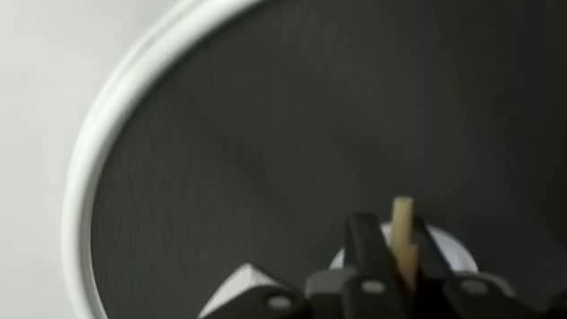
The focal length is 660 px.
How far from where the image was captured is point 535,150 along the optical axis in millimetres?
388

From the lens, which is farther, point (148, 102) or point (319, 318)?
point (148, 102)

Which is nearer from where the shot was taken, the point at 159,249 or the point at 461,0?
the point at 461,0

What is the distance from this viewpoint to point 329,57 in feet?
1.17

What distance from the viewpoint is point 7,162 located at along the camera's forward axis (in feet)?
1.32

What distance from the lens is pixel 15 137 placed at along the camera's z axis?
15.42 inches

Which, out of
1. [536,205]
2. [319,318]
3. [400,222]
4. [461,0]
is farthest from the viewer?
[536,205]

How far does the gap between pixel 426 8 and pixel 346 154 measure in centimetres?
9.5

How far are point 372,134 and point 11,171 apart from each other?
0.731 ft

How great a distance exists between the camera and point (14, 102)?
37.8cm

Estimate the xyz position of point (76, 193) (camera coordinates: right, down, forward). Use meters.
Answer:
(-0.124, 0.020, 0.392)

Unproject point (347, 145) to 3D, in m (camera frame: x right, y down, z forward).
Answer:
(0.037, -0.008, 0.388)

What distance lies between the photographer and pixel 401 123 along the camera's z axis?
0.38 m

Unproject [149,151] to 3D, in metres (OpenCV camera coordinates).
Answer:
(-0.079, -0.004, 0.386)

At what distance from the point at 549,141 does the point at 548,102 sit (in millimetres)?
26

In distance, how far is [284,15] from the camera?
34.3cm

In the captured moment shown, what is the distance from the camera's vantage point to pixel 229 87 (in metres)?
0.37

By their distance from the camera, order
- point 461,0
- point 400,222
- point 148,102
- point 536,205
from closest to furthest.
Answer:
point 400,222
point 461,0
point 148,102
point 536,205

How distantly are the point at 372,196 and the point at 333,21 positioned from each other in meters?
0.12

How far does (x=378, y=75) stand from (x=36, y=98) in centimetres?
19.4

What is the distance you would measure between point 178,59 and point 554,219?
0.25 metres

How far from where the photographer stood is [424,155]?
391 mm

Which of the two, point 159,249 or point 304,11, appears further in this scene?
point 159,249
